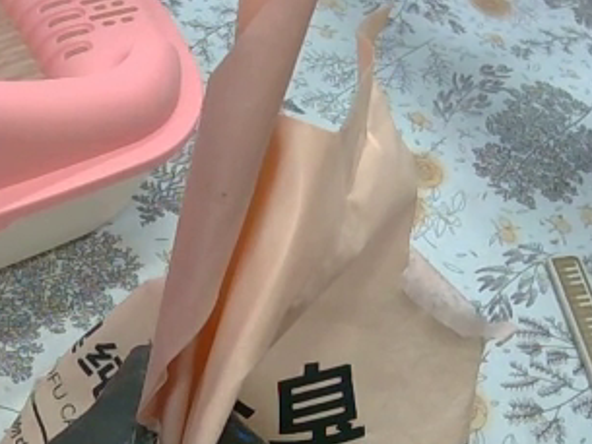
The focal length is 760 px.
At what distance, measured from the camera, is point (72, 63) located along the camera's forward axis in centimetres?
35.6

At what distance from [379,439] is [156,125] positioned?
226 millimetres

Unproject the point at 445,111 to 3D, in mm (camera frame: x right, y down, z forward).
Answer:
(105, -78, 576)

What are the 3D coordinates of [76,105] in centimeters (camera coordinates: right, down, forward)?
(-9.2, -4.9, 31.3)

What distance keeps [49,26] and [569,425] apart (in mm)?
345

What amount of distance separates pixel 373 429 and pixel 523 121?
1.557ft

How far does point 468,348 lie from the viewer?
17.3 centimetres

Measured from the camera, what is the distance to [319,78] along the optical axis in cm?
55.4

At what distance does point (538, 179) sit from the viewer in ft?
1.833

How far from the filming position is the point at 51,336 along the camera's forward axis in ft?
1.169

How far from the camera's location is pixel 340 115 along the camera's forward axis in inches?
21.08

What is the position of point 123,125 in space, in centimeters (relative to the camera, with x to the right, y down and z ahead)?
(-7.6, -4.3, 33.2)

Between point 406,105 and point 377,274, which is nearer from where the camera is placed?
point 377,274

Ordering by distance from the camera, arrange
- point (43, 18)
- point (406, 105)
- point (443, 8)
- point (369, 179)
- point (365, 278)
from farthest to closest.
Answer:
point (443, 8) > point (406, 105) > point (43, 18) > point (365, 278) > point (369, 179)

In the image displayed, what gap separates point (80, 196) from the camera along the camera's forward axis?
32.2 cm

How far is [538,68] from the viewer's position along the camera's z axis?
2.137 ft

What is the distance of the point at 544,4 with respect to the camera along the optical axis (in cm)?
72.2

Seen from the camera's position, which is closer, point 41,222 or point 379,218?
point 379,218

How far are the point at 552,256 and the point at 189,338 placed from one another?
45.2 cm

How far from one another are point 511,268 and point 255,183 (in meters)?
0.422

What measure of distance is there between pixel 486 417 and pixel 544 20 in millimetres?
414

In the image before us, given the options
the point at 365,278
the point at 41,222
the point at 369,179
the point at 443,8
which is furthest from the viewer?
the point at 443,8

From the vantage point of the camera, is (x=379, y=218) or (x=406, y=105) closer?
(x=379, y=218)
